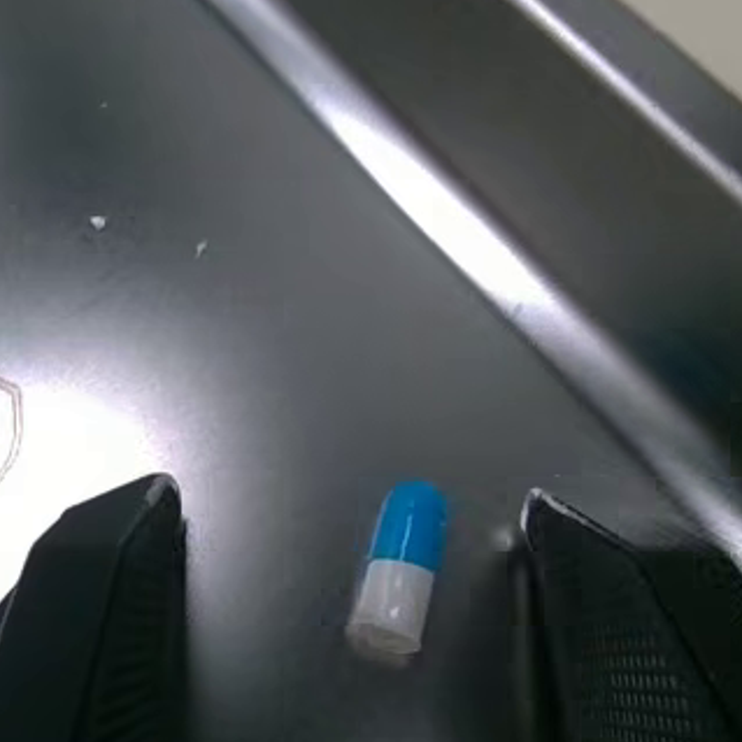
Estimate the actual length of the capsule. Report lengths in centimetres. Around 2.0 cm, longest side.
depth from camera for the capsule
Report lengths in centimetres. Depth: 10.1 cm.
